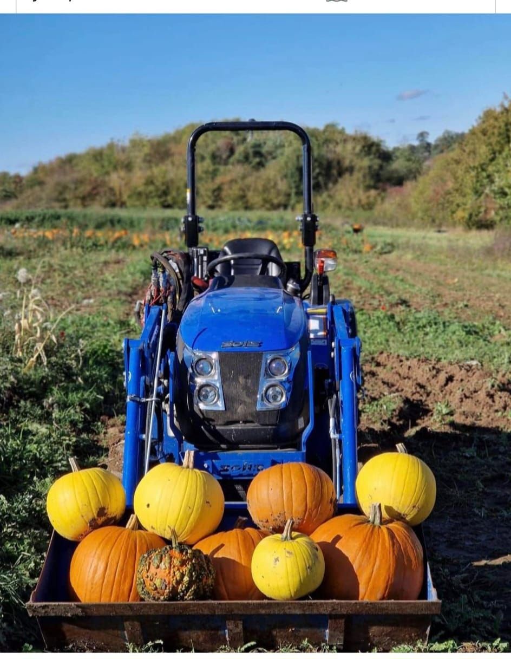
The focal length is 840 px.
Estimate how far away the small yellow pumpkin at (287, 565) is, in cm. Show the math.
Endpoints: (261, 540), (313, 592)
Real size ≈ 29.8 cm
Size in the image = √((313 - 261)² + (592 - 540)²) = 74 px
Depth = focal length × real size / size in the image = 840 × 29.8 / 74 = 338.3 cm
